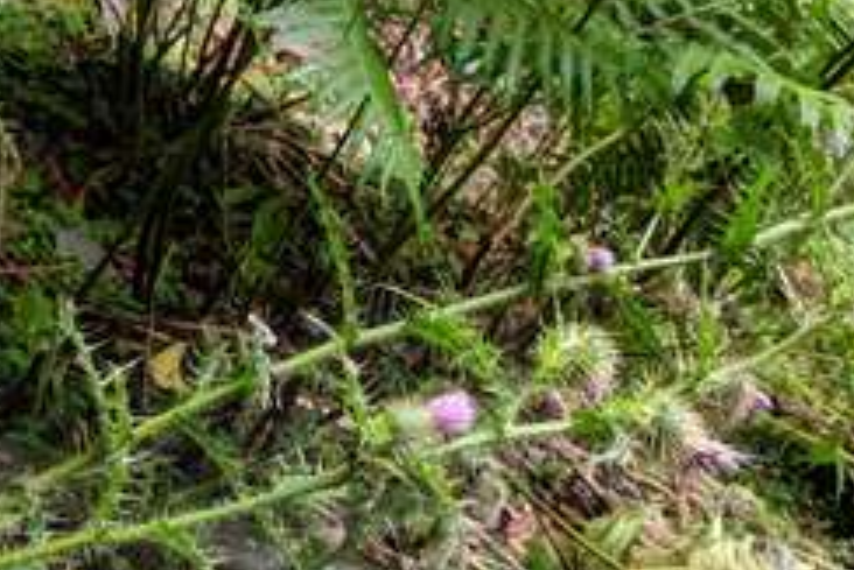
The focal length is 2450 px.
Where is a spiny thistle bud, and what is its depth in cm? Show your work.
Position in the image: (691, 442)
Edge pixels: (652, 417), (736, 470)
Apparent size = √((736 - 652)² + (470 - 417)²) = 99 px
Physical size ≈ 5.0 cm
Depth = focal length × physical size / apparent size = 2450 × 5.0 / 99 = 123.7 cm
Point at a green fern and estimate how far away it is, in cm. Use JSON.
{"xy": [337, 33], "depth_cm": 123.3}
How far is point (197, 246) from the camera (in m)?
1.634
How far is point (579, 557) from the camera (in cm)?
164.8
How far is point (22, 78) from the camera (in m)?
1.706
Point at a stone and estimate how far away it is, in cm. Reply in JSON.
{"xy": [250, 561], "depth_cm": 138.8}
